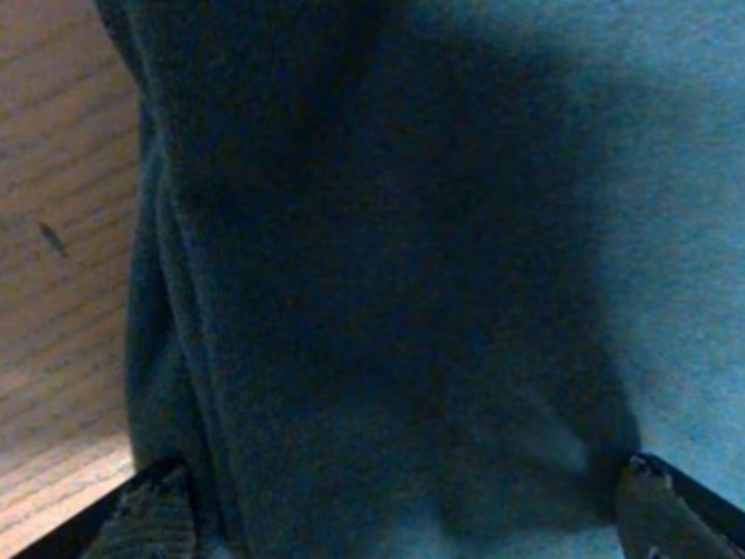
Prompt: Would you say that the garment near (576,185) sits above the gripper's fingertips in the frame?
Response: yes

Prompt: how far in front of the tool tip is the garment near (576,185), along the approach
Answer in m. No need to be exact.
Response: 0.02 m

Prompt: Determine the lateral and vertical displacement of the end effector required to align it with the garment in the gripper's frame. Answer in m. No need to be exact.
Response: right: 0.03 m; up: 0.04 m

